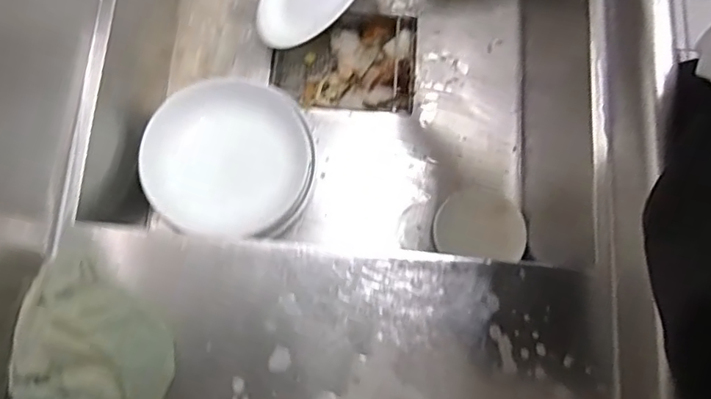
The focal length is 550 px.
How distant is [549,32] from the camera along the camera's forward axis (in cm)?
71.1

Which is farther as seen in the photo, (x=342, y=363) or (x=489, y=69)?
(x=489, y=69)

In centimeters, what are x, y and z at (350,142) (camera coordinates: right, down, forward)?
(-0.9, -8.1, 77.1)

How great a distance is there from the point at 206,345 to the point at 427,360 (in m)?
0.203

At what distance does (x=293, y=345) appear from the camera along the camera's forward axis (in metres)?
0.504

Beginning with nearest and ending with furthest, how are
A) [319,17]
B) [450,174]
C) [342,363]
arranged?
1. [342,363]
2. [319,17]
3. [450,174]

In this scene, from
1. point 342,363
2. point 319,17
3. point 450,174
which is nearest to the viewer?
point 342,363

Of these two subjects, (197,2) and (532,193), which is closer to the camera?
(532,193)

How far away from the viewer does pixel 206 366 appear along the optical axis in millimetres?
492

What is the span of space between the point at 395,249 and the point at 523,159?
20.6 centimetres

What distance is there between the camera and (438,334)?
0.517m

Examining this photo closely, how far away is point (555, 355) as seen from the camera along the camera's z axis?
0.517 m

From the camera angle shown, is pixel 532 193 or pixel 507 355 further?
pixel 532 193

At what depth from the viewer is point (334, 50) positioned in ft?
2.755

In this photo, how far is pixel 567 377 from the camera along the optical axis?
51.2 cm

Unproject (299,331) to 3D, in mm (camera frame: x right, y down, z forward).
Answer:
(-54, 123, 507)

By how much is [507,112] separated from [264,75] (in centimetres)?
34.2

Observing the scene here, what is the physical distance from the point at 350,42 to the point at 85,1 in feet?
1.256

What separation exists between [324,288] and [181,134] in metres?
0.301

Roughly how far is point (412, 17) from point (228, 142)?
33.4cm

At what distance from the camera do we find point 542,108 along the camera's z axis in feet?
2.384

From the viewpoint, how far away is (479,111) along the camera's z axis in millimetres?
785

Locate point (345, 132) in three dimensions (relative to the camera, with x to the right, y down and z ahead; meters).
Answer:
(-0.016, -0.095, 0.772)
